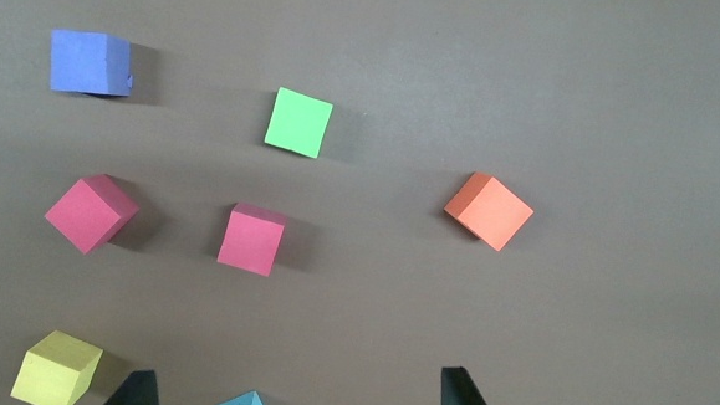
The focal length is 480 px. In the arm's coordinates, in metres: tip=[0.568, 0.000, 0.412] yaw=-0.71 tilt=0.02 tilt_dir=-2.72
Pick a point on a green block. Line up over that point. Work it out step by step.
Green block: at (300, 117)
Where the gripper would land: (323, 202)
Offset right in the picture ≈ -0.021 m
Offset up in the picture ≈ 0.098 m
Picture right, in the arm's axes = (cos(yaw), sin(yaw)) = (cos(-0.71), sin(-0.71)) = (0.758, -0.652)
Picture up, in the arm's axes = (-sin(yaw), cos(yaw)) = (0.652, 0.758)
Move = offset right × picture right + offset up × picture up = -0.021 × (0.758, -0.652) + 0.098 × (0.652, 0.758) = (0.048, 0.088) m
New position = tip + move = (0.568, 0.000) + (0.048, 0.088) = (0.616, 0.088) m
Length of the move = √(0.048² + 0.088²) = 0.100 m
Lined up to begin with (within 0.02 m)? 0.100 ≥ 0.02, so no
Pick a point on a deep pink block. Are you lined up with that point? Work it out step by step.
Deep pink block: at (93, 210)
Where the gripper would land: (323, 202)
Offset right in the picture ≈ -0.244 m
Offset up in the picture ≈ 0.004 m
Picture right, in the arm's axes = (cos(yaw), sin(yaw)) = (cos(-0.71), sin(-0.71)) = (0.758, -0.652)
Picture up, in the arm's axes = (-sin(yaw), cos(yaw)) = (0.652, 0.758)
Move = offset right × picture right + offset up × picture up = -0.244 × (0.758, -0.652) + 0.004 × (0.652, 0.758) = (-0.182, 0.162) m
New position = tip + move = (0.568, 0.000) + (-0.182, 0.162) = (0.386, 0.162) m
Length of the move = √((-0.182)² + 0.162²) = 0.244 m
Lined up (within 0.02 m)? 0.244 ≥ 0.02, so no
